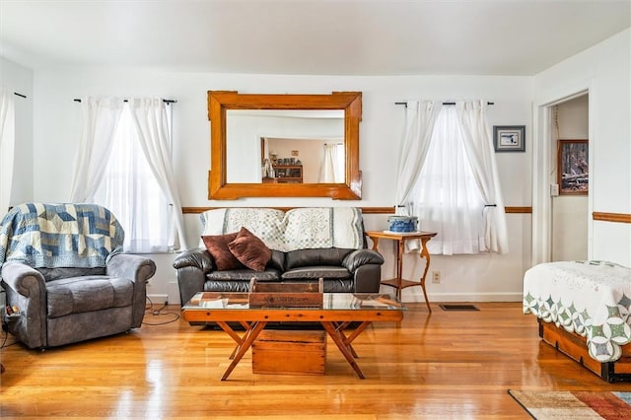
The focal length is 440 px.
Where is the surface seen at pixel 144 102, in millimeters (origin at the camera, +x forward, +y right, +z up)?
(4453, -1721, 1086)

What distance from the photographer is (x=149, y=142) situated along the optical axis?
4430 mm

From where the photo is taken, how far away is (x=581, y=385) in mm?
2551

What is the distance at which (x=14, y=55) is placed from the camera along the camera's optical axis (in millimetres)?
4016

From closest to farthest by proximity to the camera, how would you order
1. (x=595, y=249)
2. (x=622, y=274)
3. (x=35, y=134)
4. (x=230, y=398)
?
(x=230, y=398) → (x=622, y=274) → (x=595, y=249) → (x=35, y=134)

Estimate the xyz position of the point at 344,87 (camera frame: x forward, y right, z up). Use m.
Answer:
(4.63, 0.30, 1.28)

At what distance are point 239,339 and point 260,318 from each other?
0.42 meters

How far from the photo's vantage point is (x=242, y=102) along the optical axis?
455cm

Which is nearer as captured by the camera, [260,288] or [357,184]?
[260,288]

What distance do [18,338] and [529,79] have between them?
5.20 meters

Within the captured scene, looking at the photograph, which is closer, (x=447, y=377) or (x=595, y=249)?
(x=447, y=377)

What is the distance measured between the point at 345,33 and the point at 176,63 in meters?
1.77

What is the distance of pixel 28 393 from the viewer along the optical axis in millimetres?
2418

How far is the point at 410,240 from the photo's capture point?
4301 mm

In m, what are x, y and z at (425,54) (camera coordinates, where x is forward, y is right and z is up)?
(3.95, 0.98, 1.38)

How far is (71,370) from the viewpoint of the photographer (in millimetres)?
2760

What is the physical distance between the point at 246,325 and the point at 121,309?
1300mm

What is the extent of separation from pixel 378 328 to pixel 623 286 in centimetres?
175

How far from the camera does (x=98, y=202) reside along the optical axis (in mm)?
4492

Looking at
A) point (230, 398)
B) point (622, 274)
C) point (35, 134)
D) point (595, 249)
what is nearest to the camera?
point (230, 398)

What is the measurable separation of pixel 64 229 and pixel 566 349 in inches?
156

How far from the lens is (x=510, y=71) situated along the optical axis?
4.51 m
